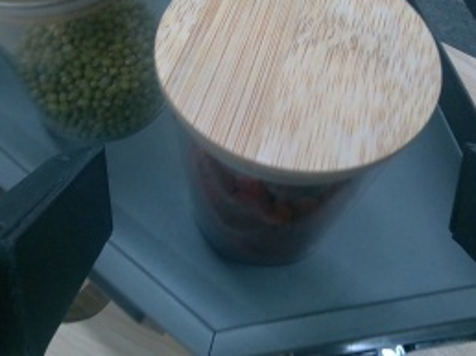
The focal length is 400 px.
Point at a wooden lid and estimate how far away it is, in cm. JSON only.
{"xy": [297, 56], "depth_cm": 9.3}
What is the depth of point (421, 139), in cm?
18.2
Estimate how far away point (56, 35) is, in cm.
12.3
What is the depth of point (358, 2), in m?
0.10
